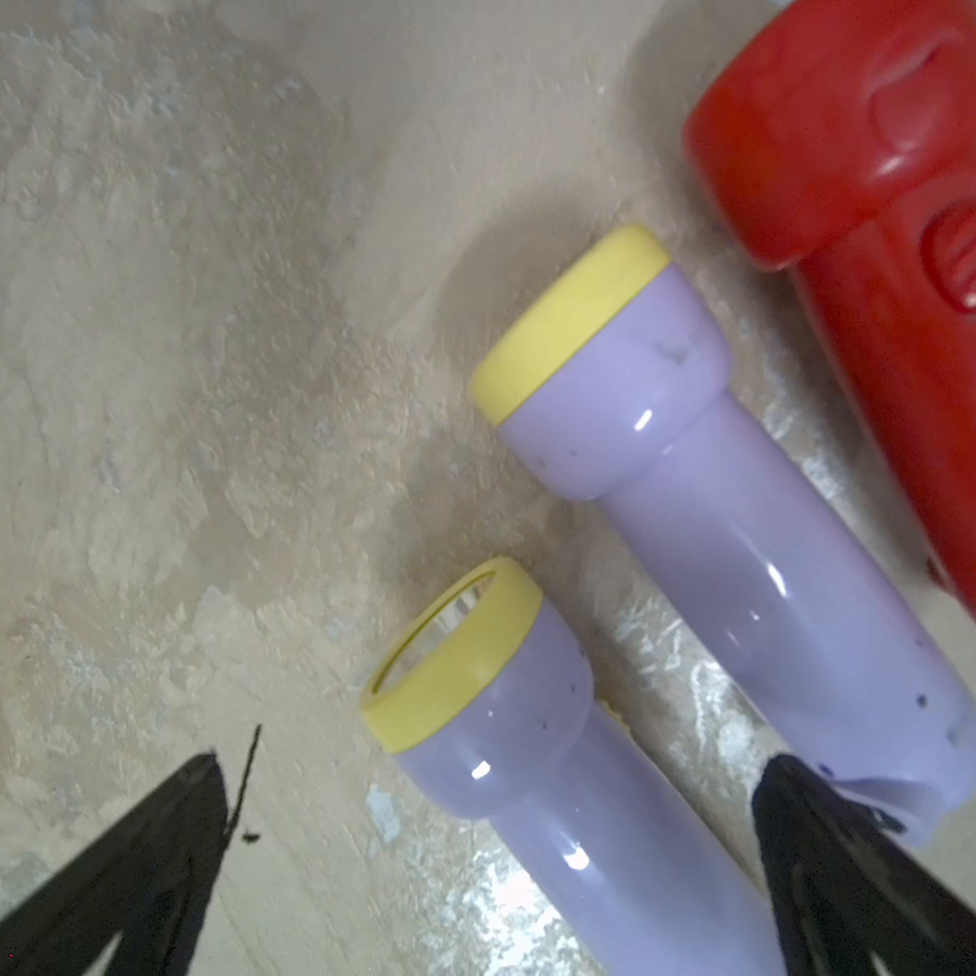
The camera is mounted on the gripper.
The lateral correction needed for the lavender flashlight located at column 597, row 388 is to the right.
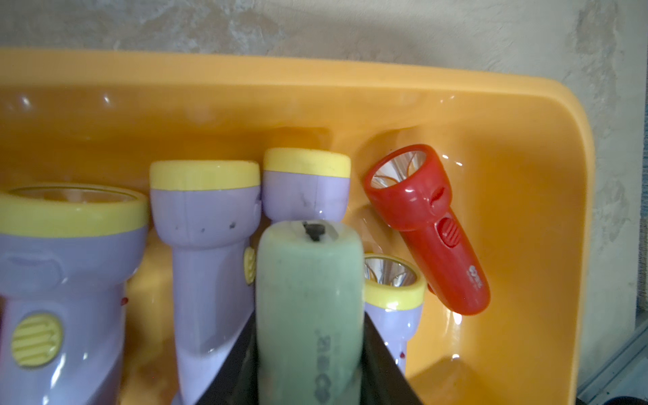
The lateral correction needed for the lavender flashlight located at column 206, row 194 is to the left.
